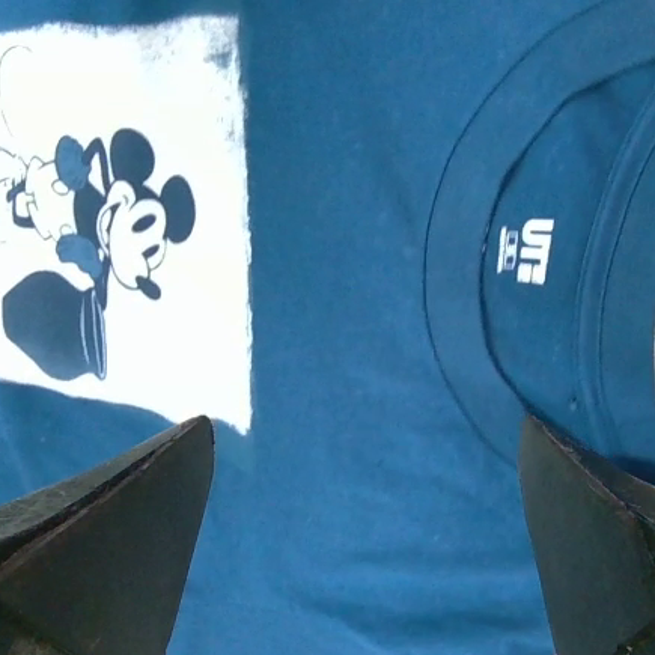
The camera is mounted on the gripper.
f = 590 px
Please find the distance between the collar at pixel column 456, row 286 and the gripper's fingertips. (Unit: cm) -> Roughly 9.0 centimetres.
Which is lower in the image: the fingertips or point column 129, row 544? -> Point column 129, row 544.
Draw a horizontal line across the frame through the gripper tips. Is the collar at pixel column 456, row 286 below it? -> No.
